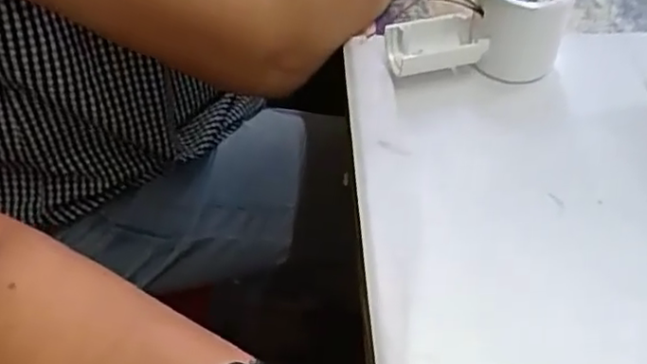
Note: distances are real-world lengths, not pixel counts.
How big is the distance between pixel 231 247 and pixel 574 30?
34.9 cm

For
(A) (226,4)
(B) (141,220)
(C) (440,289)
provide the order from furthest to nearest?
(B) (141,220) > (A) (226,4) > (C) (440,289)

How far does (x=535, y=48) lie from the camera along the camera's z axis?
1.319 feet

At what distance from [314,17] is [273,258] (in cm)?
28.0

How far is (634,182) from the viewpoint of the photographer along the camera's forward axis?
0.35m

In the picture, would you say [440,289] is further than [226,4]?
No

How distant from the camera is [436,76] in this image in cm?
41.1

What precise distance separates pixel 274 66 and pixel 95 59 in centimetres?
14.0

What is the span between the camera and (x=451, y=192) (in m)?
0.37

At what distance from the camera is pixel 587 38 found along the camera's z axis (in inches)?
17.59

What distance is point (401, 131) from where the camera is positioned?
15.11 inches

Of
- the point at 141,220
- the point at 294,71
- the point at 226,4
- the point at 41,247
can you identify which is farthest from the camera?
the point at 141,220

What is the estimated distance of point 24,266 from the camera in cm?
29.5

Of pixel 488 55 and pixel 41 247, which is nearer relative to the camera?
pixel 41 247

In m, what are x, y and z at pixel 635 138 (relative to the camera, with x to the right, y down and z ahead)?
(0.186, -0.026, 0.375)

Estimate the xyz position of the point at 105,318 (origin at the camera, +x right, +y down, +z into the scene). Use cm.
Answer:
(-8.8, 5.6, 27.6)

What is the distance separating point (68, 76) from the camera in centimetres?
46.7

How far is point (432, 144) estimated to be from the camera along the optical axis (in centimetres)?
38.1

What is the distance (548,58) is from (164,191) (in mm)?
340

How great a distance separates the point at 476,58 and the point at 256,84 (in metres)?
0.14

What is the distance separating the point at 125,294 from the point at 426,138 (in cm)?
18.7

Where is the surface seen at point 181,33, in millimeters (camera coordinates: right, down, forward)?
(-79, -83, 382)
